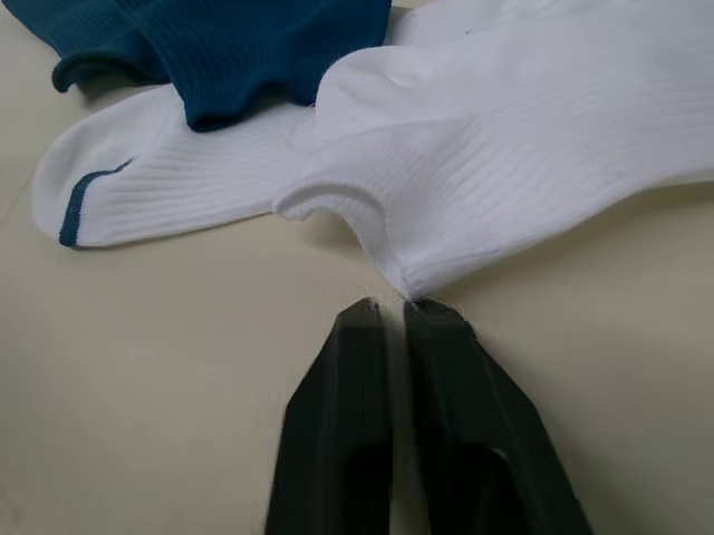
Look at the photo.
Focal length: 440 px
**So how far away from us is the surface at (652, 140) in this picture?
(1) 434 millimeters
(2) 98 millimeters
(3) 207 millimeters**
(2) 98 millimeters

**So how far away from us is the surface at (544, 317) in this picture?
(1) 43 millimeters
(2) 20 millimeters
(3) 9 millimeters
(4) 93 millimeters**
(4) 93 millimeters

**So how far away from us is the surface at (643, 50) in this picture?
(1) 118 millimeters
(2) 53 millimeters
(3) 176 millimeters
(4) 79 millimeters**
(1) 118 millimeters

**So how far away from us is the surface at (171, 73) in this picture?
(1) 96 millimeters
(2) 56 millimeters
(3) 165 millimeters
(4) 32 millimeters**
(3) 165 millimeters

**So how far away from us is the surface at (595, 276) in this picture?
(1) 47 millimeters
(2) 95 millimeters**
(2) 95 millimeters

